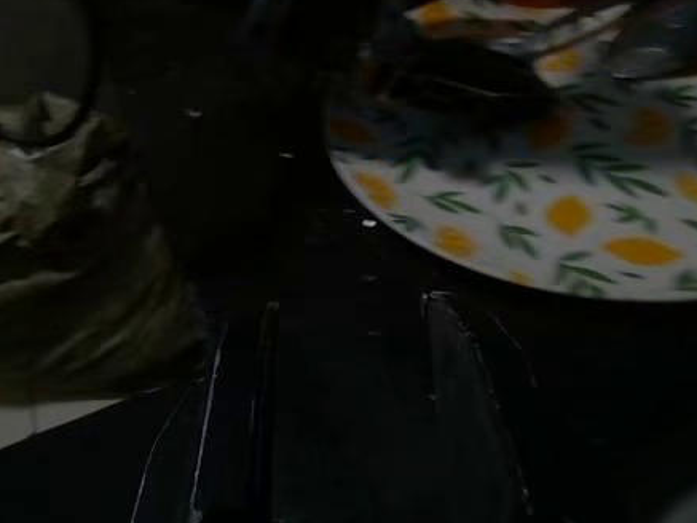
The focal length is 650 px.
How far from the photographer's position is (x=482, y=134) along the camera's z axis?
0.248 meters

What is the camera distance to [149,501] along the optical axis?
0.066 m

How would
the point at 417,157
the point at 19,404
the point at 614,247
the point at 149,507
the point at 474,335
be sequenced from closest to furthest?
the point at 149,507
the point at 474,335
the point at 614,247
the point at 417,157
the point at 19,404

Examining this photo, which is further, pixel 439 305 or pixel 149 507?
pixel 439 305

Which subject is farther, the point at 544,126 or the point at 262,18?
the point at 544,126

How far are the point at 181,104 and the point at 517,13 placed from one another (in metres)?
0.160

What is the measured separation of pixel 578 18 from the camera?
0.287m

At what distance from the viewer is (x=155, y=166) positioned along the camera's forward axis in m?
0.257

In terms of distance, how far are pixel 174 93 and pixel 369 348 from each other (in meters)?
0.169

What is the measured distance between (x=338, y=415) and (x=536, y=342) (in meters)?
0.061

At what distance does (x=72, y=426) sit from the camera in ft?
3.116

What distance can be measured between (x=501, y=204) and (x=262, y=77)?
13.4 centimetres

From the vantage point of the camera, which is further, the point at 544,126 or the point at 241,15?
the point at 544,126

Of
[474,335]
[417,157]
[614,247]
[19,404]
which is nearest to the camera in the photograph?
[474,335]

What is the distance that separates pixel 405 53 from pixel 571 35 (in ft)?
0.301

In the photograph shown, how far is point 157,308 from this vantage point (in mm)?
935

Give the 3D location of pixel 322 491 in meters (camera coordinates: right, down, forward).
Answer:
(-0.006, 0.056, 0.160)

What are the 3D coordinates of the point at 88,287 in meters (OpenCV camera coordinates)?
(-0.358, 0.035, 0.865)

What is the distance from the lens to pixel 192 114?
27.9cm

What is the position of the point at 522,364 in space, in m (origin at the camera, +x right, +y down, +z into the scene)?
(0.023, 0.013, 0.088)

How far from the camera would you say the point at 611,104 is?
25.3 centimetres

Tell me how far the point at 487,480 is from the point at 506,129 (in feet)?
0.634

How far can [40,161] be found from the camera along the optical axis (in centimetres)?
79.0
